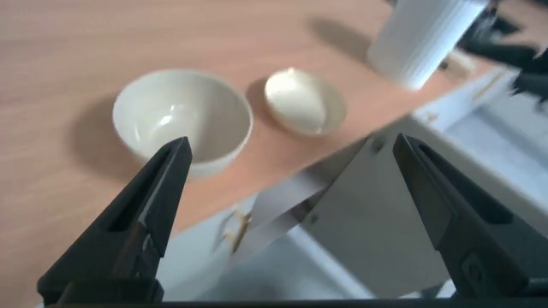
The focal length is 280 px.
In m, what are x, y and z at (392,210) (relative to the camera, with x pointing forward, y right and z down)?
(0.736, 0.318, 0.142)

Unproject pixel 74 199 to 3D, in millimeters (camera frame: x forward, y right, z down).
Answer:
(281, -204, 43)

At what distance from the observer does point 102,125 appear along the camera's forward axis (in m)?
0.334

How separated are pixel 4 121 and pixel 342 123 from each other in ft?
1.457

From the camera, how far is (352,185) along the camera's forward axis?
795 mm

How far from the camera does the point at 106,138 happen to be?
328 mm

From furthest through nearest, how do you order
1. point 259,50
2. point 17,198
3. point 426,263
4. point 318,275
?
point 318,275, point 426,263, point 259,50, point 17,198

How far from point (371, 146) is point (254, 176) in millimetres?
433

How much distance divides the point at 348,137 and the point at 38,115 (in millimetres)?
418

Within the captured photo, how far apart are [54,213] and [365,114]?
0.471 m

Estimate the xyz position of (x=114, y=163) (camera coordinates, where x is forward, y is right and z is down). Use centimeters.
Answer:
(31.5, -18.2, 0.7)

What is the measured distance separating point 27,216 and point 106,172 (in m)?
0.078

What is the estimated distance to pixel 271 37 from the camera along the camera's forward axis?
0.560m

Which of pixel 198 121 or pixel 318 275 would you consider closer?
pixel 198 121

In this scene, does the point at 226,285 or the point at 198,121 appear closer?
the point at 198,121

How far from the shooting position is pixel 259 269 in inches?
39.42

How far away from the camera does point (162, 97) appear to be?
330 millimetres

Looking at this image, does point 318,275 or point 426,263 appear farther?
point 318,275

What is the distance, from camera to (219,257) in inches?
22.92

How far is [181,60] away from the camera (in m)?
0.439

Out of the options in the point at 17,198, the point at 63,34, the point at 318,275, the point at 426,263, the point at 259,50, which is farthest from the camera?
the point at 318,275

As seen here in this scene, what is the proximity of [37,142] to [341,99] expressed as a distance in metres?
0.425

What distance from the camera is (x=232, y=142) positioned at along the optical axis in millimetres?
319
